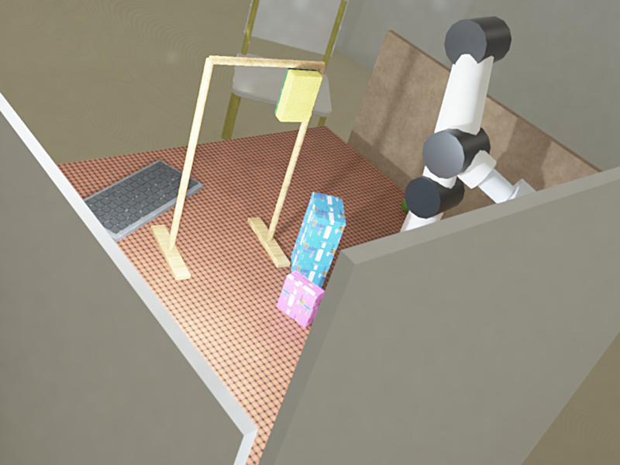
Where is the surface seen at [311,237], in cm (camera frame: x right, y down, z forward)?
(0.4, 1.0, 141.4)

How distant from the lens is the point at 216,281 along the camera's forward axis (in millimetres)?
1422

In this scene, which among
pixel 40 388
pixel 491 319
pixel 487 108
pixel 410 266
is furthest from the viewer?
pixel 487 108

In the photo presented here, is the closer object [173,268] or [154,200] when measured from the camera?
[173,268]

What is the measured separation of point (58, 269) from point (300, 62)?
1.807ft

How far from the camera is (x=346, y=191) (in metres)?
1.836

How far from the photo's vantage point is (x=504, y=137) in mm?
1807

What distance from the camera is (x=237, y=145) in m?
1.867

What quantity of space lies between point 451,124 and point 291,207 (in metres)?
0.496

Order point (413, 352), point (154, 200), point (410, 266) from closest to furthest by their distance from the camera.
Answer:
point (410, 266), point (413, 352), point (154, 200)

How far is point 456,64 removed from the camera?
137.8 cm

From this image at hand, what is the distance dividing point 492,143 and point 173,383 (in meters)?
1.202

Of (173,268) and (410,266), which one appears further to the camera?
(173,268)

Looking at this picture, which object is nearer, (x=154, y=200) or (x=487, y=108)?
(x=154, y=200)

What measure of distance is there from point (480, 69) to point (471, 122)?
104 mm

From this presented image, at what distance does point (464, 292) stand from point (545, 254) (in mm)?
162

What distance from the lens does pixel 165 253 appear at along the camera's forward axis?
4.691 ft

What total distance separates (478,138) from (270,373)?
22.89 inches

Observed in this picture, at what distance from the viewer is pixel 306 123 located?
138.8 cm

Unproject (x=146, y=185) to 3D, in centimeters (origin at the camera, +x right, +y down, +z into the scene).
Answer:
(-36.1, -10.4, 158.5)

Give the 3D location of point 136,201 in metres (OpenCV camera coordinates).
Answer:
(-0.372, -0.067, 1.530)

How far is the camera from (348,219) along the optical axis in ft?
5.684

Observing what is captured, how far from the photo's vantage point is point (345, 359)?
71.9 cm
